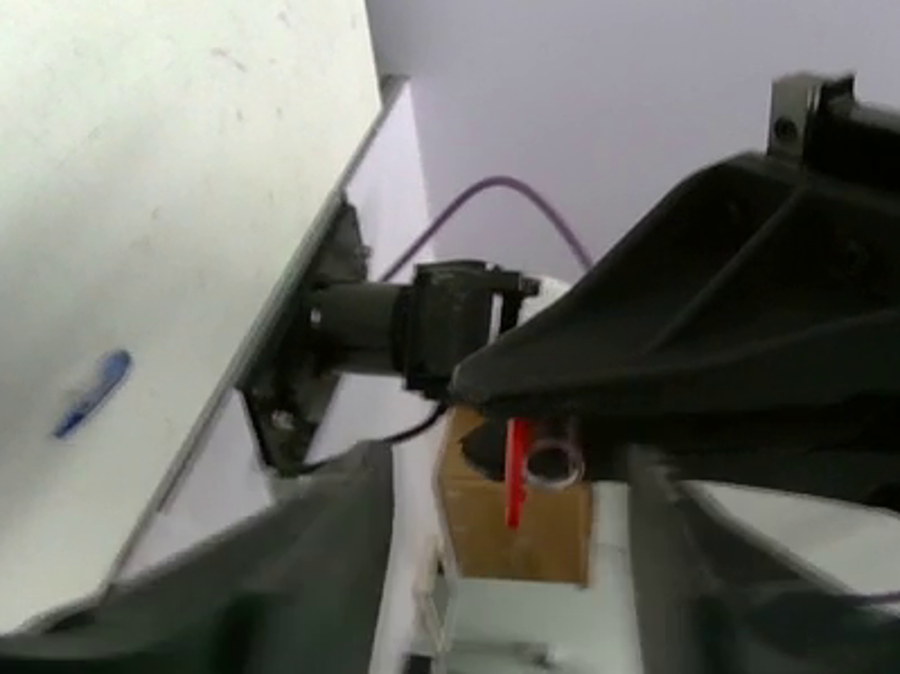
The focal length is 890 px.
Tell me the distance from the viewpoint to the red pen seen at (517, 451). Give it in inches. Digits only.
Answer: 6.2
